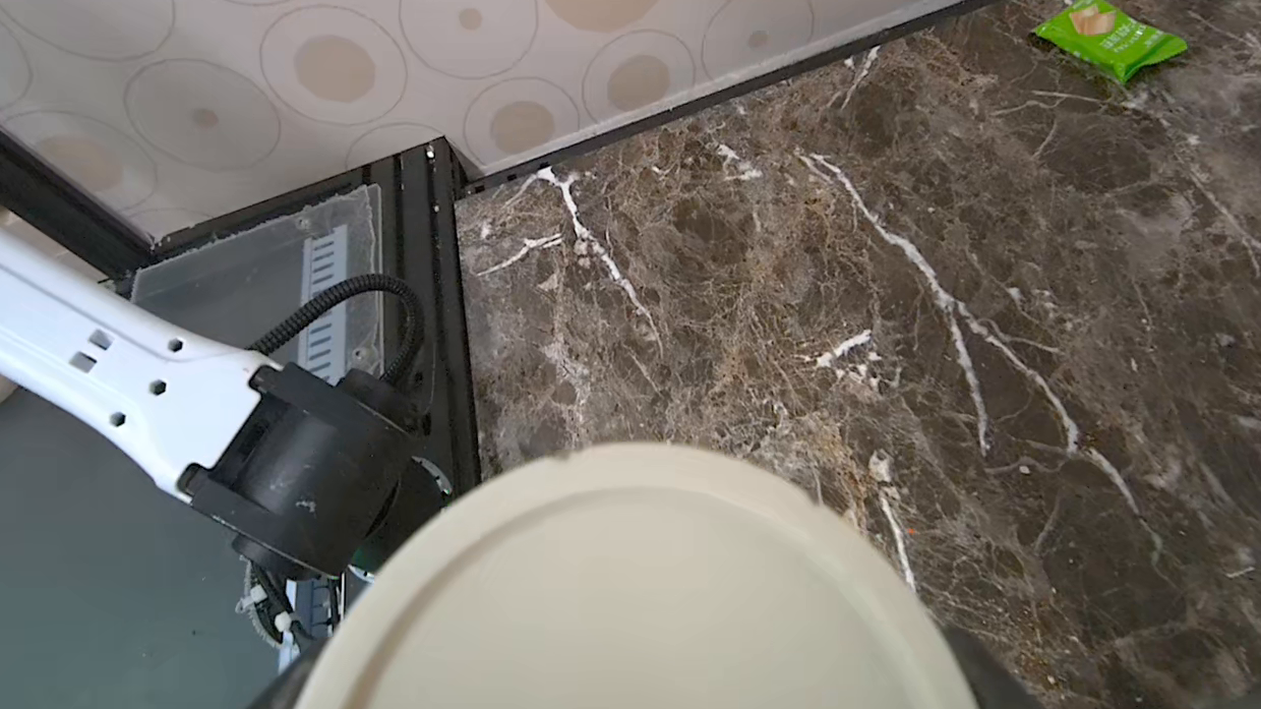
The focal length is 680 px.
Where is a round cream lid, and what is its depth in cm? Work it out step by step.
Location: (639, 687)
Endpoints: (313, 670), (957, 670)
Span in pixels = 957 - 313 = 644 px
Real span ~ 7.1 cm
Depth = focal length * real span / span in pixels = 680 * 7.1 / 644 = 7.5 cm
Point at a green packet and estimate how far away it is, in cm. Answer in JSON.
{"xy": [1093, 30], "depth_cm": 49.0}
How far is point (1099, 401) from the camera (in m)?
0.38
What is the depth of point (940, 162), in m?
0.48
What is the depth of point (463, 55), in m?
0.55
